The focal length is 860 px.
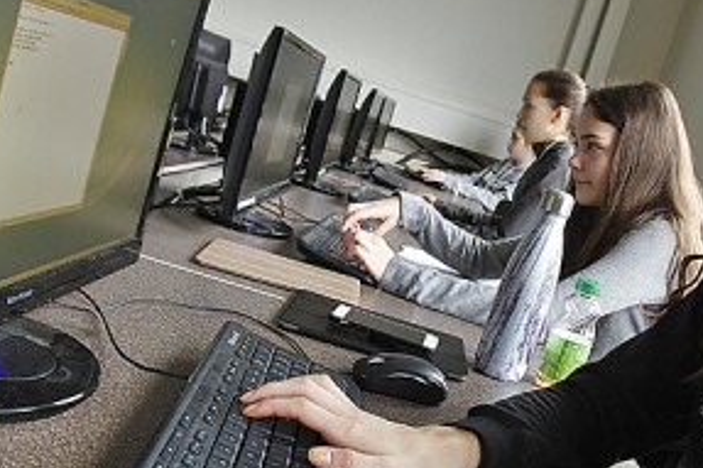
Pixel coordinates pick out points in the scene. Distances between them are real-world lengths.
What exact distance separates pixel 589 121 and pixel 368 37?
3.75m

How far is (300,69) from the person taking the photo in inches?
76.2

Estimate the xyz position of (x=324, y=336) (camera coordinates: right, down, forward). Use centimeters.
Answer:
(-3, 14, 114)

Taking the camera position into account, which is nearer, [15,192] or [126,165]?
[15,192]

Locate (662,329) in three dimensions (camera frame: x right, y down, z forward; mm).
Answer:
(386, 118, 1027)

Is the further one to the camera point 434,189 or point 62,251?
point 434,189

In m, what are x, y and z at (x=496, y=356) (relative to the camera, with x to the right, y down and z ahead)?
(0.21, 0.18, 1.21)

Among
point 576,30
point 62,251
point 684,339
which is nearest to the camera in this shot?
point 62,251

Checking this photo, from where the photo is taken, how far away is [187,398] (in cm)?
72

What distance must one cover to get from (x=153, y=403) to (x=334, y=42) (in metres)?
5.12

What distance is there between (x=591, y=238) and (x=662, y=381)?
104 cm

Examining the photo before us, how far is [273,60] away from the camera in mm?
1651

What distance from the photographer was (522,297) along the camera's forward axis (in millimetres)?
1223

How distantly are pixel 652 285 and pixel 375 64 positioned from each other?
4.10 m

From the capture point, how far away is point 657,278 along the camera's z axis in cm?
177

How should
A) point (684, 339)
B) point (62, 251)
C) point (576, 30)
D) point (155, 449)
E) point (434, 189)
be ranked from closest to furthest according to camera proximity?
1. point (155, 449)
2. point (62, 251)
3. point (684, 339)
4. point (434, 189)
5. point (576, 30)

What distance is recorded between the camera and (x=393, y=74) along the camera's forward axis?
565 centimetres

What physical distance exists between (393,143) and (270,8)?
3.77ft

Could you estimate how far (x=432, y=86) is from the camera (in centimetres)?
564

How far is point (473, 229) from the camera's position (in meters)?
3.36

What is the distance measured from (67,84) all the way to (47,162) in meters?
0.07

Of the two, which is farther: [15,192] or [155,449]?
[15,192]

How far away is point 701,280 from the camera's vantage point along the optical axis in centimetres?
107
